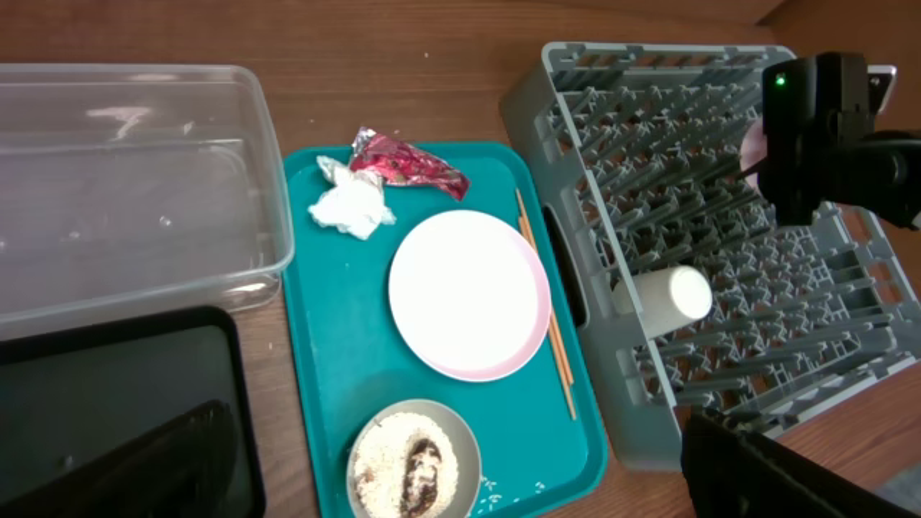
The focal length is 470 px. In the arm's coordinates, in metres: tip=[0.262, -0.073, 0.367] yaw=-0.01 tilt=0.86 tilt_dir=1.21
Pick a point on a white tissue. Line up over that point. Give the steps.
White tissue: at (350, 209)
Where the gripper would land: (310, 422)
Error right in the picture ≈ 0.015 m
Error up in the picture ≈ 0.203 m
Picture right, in the arm's axes = (cos(yaw), sin(yaw)) = (cos(-0.01), sin(-0.01)) = (1.000, -0.010)
Picture up, in the arm's axes = (-sin(yaw), cos(yaw)) = (0.010, 1.000)
Move = error right × picture right + error up × picture up = 0.015 × (1.000, -0.010) + 0.203 × (0.010, 1.000) = (0.017, 0.203) m
Goal = tip + move = (0.262, -0.073) + (0.017, 0.203) = (0.279, 0.130) m
Length of the move = √(0.017² + 0.203²) = 0.204 m
Already lined up (within 0.02 m)? 0.204 ≥ 0.02, so no
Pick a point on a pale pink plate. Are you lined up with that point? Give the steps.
Pale pink plate: at (468, 275)
Where the gripper would land: (310, 422)
Error right in the picture ≈ 0.153 m
Error up in the picture ≈ 0.158 m
Picture right, in the arm's axes = (cos(yaw), sin(yaw)) = (cos(-0.01), sin(-0.01)) = (1.000, -0.010)
Picture up, in the arm's axes = (-sin(yaw), cos(yaw)) = (0.010, 1.000)
Move = error right × picture right + error up × picture up = 0.153 × (1.000, -0.010) + 0.158 × (0.010, 1.000) = (0.155, 0.156) m
Goal = tip + move = (0.262, -0.073) + (0.155, 0.156) = (0.417, 0.083) m
Length of the move = √(0.155² + 0.156²) = 0.220 m
Lined up (within 0.02 m)? 0.220 ≥ 0.02, so no
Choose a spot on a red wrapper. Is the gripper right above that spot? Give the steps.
Red wrapper: at (407, 166)
Where the gripper would land: (310, 422)
Error right in the picture ≈ 0.072 m
Error up in the picture ≈ 0.267 m
Picture right, in the arm's axes = (cos(yaw), sin(yaw)) = (cos(-0.01), sin(-0.01)) = (1.000, -0.010)
Picture up, in the arm's axes = (-sin(yaw), cos(yaw)) = (0.010, 1.000)
Move = error right × picture right + error up × picture up = 0.072 × (1.000, -0.010) + 0.267 × (0.010, 1.000) = (0.075, 0.266) m
Goal = tip + move = (0.262, -0.073) + (0.075, 0.266) = (0.337, 0.193) m
Length of the move = √(0.075² + 0.266²) = 0.276 m
Lined up (within 0.02 m)? 0.276 ≥ 0.02, so no
